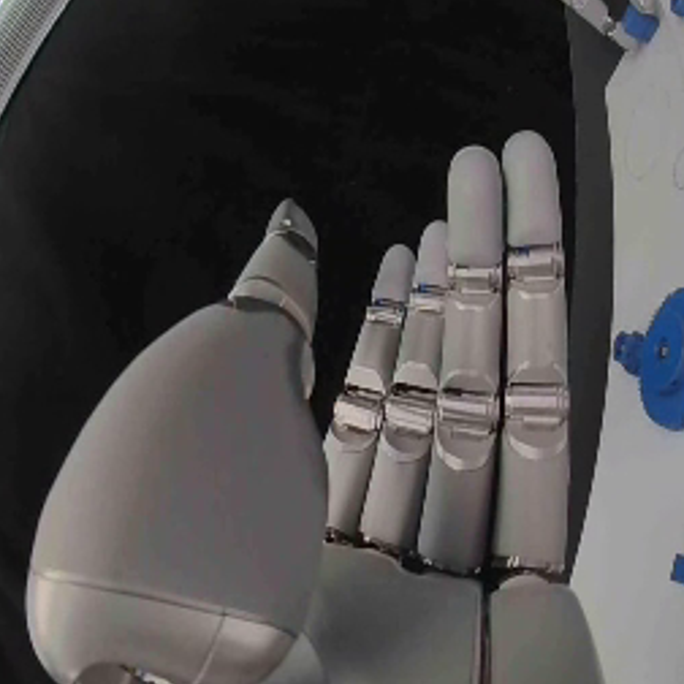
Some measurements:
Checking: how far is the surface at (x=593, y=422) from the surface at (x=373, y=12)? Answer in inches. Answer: 29.4 inches.
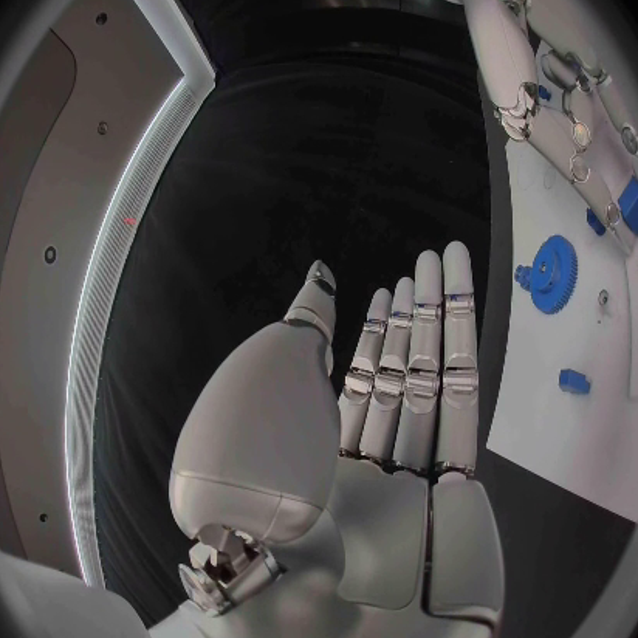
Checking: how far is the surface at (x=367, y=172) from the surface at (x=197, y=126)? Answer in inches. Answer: 38.2 inches.
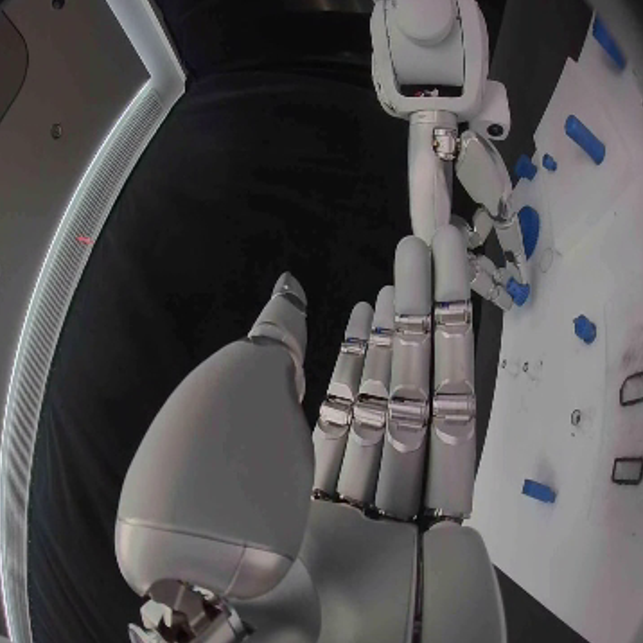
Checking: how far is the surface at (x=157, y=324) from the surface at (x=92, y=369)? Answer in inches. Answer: 14.5 inches.
